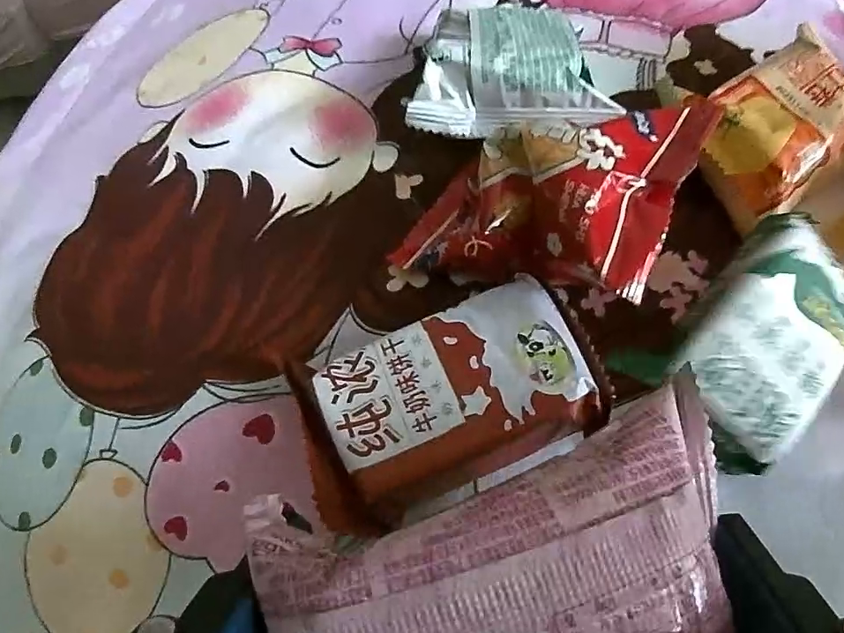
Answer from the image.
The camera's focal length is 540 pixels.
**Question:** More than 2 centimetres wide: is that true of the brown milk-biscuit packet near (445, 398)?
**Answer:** Yes.

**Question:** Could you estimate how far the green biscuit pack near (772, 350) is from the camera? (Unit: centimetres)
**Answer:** 12.4 centimetres.

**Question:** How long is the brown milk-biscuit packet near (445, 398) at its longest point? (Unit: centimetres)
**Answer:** 6.3 centimetres.

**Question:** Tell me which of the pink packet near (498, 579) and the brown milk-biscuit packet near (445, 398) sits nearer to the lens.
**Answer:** The pink packet.

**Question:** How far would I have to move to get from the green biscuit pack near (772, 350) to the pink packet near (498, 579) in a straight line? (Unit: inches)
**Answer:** 3.5 inches.

